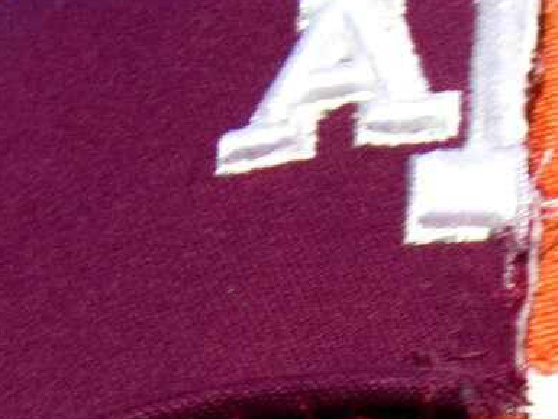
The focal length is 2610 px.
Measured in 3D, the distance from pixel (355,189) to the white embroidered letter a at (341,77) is 14 millimeters.
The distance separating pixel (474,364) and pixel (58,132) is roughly 60 millimeters.
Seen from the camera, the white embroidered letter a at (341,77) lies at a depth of 263 millimeters.
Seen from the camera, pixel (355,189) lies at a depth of 256 millimeters.
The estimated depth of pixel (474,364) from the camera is 241 millimeters.
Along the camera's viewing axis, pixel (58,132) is 275 millimeters out.
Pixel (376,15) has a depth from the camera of 266 millimeters.
